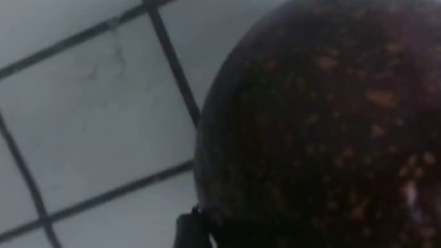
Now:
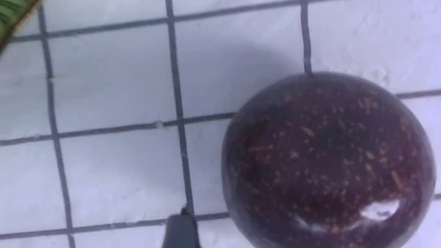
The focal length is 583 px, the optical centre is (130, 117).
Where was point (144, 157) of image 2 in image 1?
out of view
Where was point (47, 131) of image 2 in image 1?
out of view
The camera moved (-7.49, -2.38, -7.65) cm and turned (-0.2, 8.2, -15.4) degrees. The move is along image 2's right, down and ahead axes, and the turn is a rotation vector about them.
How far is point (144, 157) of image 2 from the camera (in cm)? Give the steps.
In image 1: out of view, so can't triangulate
Depth by eye: about 22.4 cm
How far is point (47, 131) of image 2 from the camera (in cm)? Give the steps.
In image 1: out of view, so can't triangulate
Depth by eye: about 22.6 cm
